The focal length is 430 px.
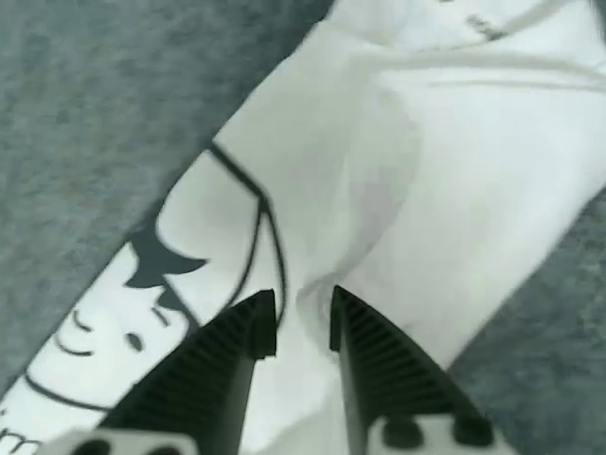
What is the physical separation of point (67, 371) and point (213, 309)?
0.077m

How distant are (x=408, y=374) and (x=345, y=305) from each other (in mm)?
34

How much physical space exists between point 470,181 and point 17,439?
9.27 inches

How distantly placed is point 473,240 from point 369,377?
0.085 m

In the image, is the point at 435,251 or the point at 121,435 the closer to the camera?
the point at 121,435

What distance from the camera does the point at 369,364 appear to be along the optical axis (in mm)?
97

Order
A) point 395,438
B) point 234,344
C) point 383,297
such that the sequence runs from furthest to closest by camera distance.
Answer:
point 383,297
point 234,344
point 395,438

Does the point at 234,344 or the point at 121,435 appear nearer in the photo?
the point at 121,435

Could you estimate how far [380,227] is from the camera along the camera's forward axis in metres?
0.149

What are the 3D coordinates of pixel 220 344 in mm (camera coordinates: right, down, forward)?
(-19, 30, 109)

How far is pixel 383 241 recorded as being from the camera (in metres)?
0.149

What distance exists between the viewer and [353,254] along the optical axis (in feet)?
0.497

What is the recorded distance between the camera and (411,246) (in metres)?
0.150

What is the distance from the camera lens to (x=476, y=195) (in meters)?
0.154

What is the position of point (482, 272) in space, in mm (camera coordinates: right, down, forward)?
(69, 18, 159)

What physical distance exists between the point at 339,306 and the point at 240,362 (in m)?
0.034

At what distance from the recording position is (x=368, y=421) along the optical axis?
8.1cm

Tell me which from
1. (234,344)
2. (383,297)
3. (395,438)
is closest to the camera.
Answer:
(395,438)

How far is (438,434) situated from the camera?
0.237ft

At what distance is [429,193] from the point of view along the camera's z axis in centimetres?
15.4

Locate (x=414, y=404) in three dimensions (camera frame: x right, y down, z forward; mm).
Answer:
(23, 35, 84)

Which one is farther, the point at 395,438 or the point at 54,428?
the point at 54,428

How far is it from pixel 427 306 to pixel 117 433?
111 mm
